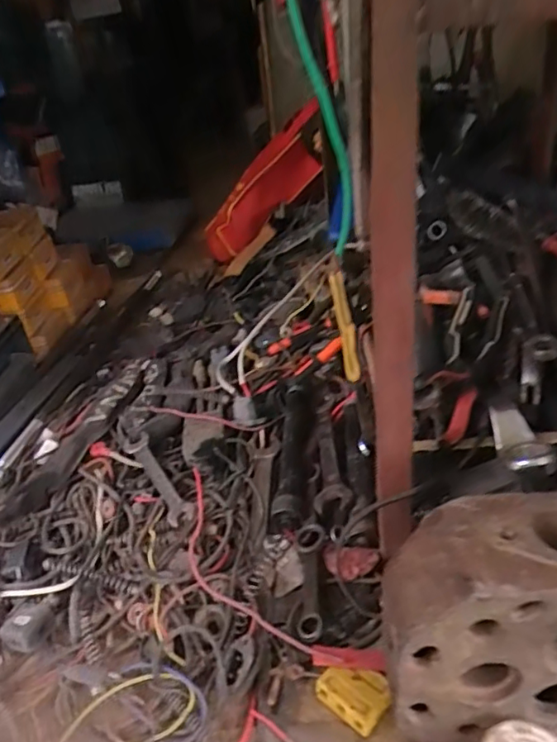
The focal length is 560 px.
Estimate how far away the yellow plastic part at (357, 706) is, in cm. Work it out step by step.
Edge pixels: (326, 669), (383, 715)
Real size ≈ 5.3 cm
Size in the image = √((383 − 326)² + (715 − 669)²) = 73 px
Depth = focal length × real size / size in the image = 560 × 5.3 / 73 = 40.7 cm
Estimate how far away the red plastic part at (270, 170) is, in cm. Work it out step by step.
Edge pixels: (317, 127), (207, 245)
Real size ≈ 32.5 cm
Size in the image = √((317 − 207)² + (245 − 127)²) = 161 px
Depth = focal length × real size / size in the image = 560 × 32.5 / 161 = 113.0 cm
